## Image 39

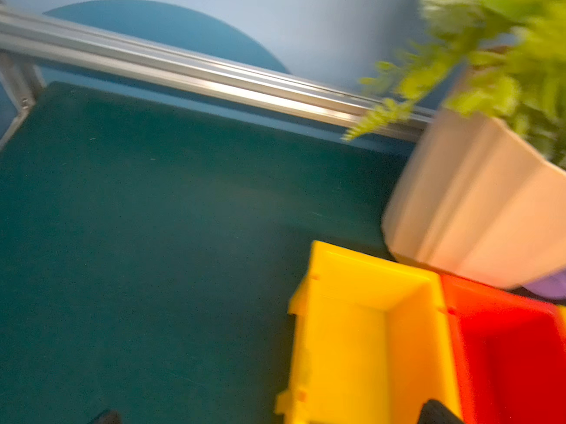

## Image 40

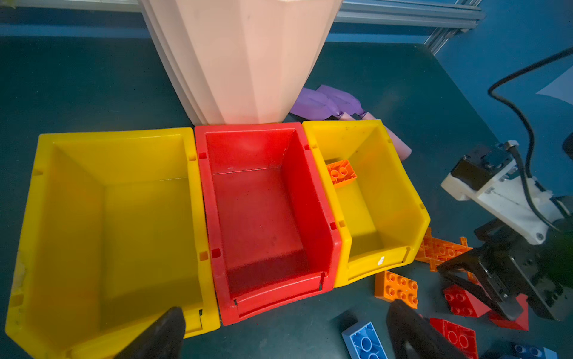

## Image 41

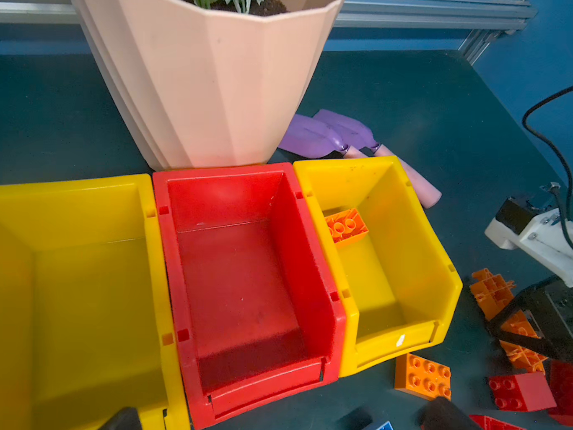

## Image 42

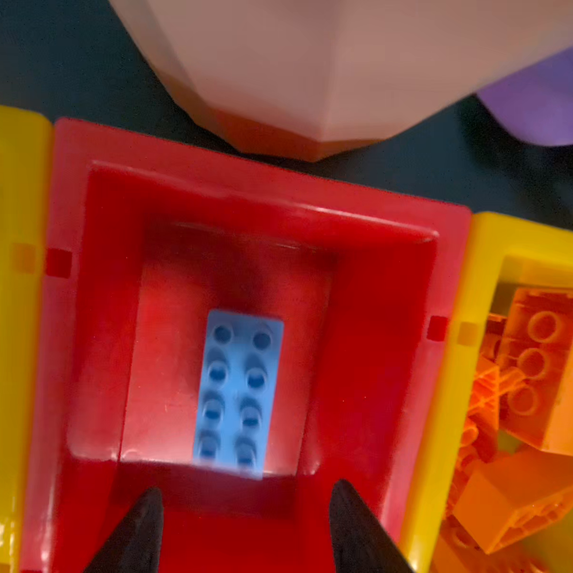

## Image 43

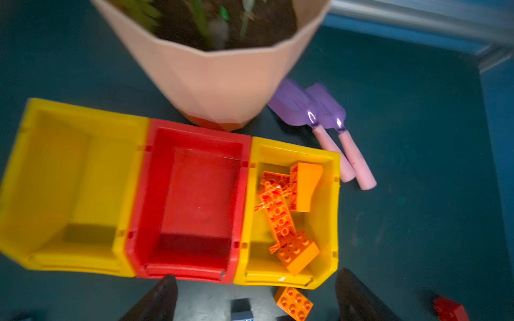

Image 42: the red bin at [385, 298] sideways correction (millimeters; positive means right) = 55
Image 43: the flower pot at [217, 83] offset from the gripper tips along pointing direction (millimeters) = 98
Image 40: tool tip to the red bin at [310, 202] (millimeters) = 141
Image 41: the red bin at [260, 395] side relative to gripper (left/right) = left
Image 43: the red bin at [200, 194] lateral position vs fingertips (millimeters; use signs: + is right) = -79
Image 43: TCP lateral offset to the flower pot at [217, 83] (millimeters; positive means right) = -27
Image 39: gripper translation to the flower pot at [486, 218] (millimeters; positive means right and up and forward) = (183, 1, 159)
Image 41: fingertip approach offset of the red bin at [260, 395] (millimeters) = 85
